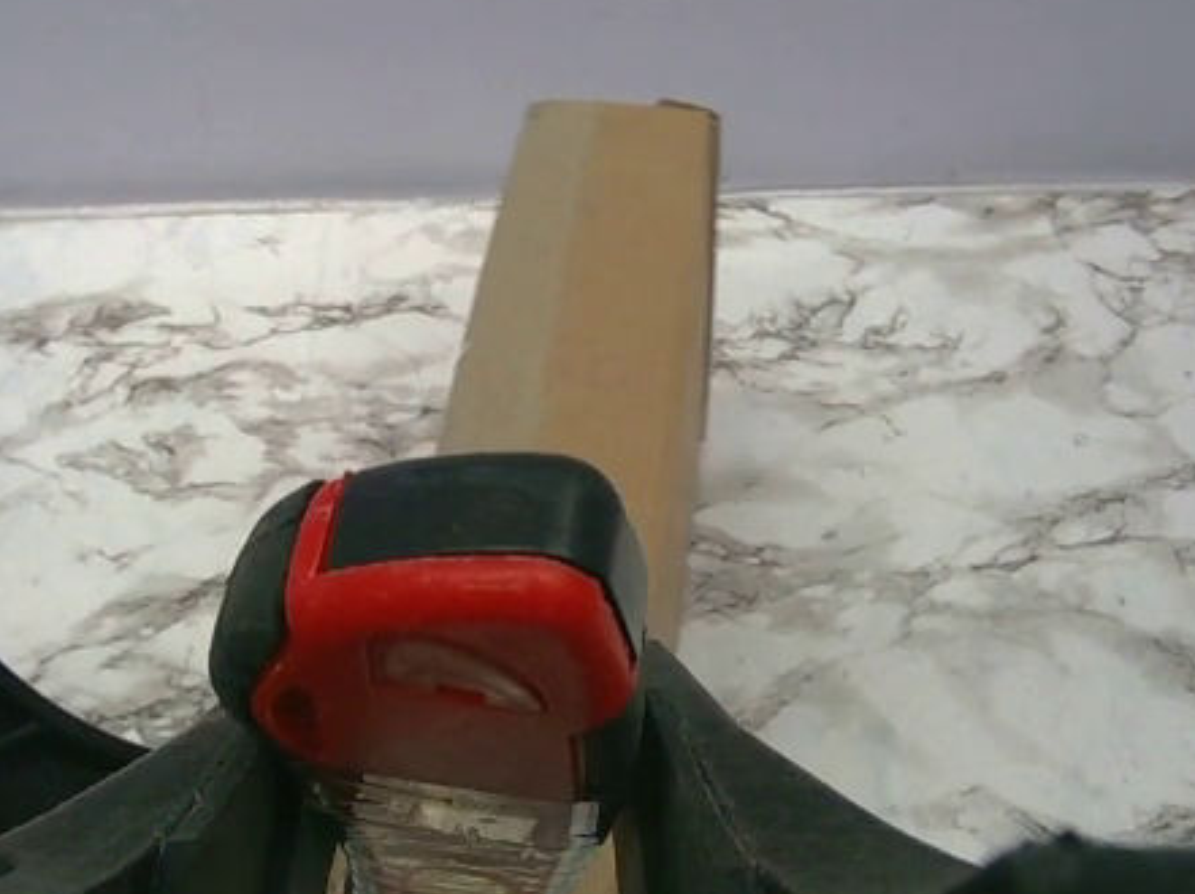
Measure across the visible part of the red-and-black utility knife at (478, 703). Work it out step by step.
Physical span: about 3.6 cm
Opposite edges: (247, 703), (640, 703)
Span in the image = 640 - 247 = 393 px
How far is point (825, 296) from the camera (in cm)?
54.5
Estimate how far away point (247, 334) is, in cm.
54.1
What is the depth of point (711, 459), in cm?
49.3
